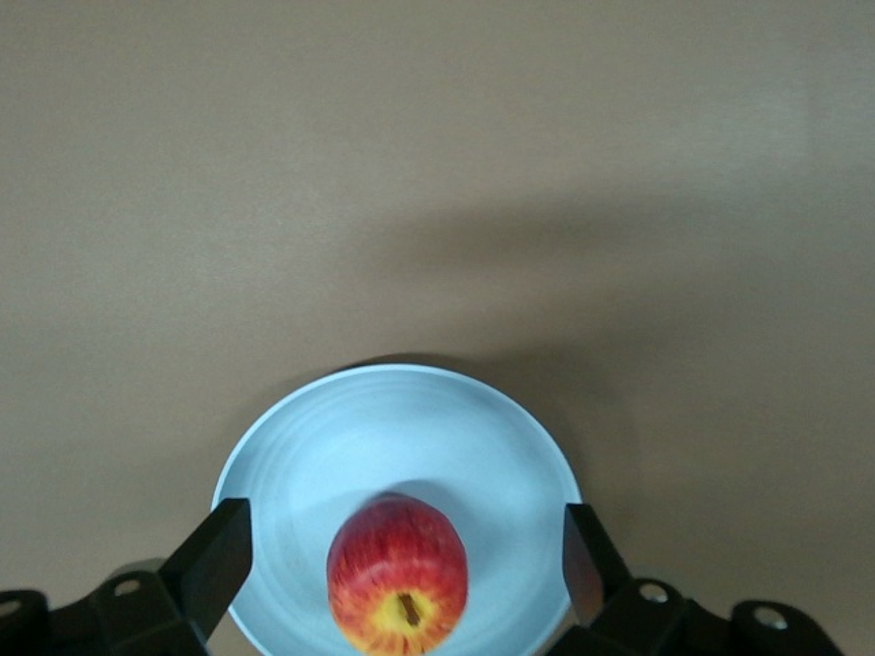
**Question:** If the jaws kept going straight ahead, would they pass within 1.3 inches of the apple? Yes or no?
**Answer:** no

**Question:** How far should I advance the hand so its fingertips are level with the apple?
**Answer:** about 2.9 inches

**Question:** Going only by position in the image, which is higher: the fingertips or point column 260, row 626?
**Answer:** the fingertips

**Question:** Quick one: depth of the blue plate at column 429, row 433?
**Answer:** about 11.4 inches

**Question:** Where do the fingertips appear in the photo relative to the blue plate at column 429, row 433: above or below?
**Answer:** below

